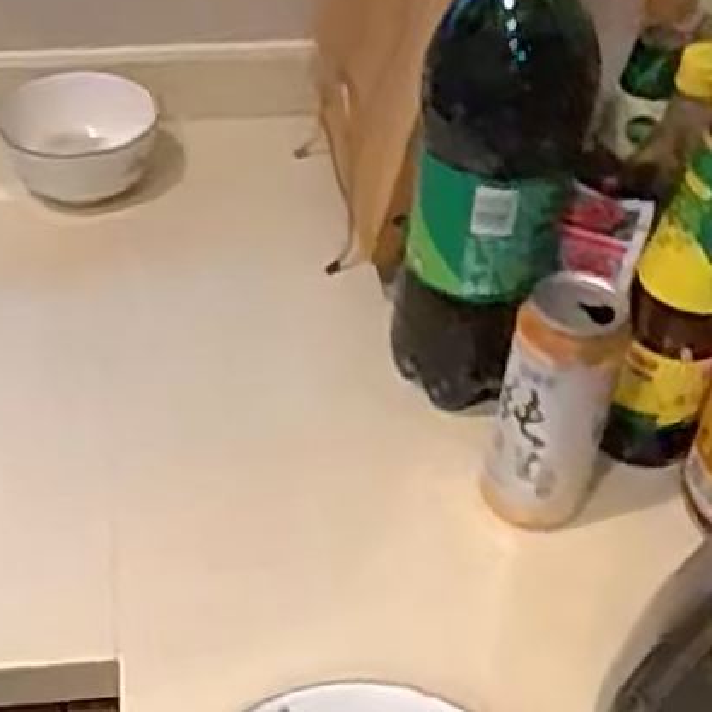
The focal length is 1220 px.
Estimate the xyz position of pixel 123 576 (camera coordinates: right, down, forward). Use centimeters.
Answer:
(-14.5, 13.8, 74.9)

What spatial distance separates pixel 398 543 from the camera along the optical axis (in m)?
0.786

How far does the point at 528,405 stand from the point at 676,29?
27.3 cm

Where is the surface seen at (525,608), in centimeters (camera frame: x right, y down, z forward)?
(10.6, 15.9, 76.8)

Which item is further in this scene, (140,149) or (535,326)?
(140,149)

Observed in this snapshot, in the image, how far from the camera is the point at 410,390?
85.0cm

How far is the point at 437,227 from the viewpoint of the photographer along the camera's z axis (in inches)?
30.73

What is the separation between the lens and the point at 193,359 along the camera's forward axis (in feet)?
3.015

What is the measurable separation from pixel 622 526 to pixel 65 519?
1.184 feet

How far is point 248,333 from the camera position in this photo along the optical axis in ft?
3.050

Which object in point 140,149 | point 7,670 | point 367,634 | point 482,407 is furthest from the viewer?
point 140,149

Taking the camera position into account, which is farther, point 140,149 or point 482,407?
point 140,149

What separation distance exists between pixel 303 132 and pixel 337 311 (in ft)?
0.753

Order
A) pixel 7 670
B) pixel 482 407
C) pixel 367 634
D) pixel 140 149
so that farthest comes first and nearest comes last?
pixel 140 149 > pixel 482 407 > pixel 367 634 > pixel 7 670

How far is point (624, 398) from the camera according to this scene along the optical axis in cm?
79.7

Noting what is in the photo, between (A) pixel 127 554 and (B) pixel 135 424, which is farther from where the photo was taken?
(B) pixel 135 424

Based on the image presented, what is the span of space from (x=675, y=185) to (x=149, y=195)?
1.482 feet

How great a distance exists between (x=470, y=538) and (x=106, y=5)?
0.552 metres

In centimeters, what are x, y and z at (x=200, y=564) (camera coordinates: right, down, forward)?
(-9.9, 13.2, 76.5)

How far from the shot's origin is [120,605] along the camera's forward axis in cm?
72.8

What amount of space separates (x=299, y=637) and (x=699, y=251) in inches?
12.94

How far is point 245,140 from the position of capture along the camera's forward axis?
3.604ft

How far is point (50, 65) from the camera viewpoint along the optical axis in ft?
3.355
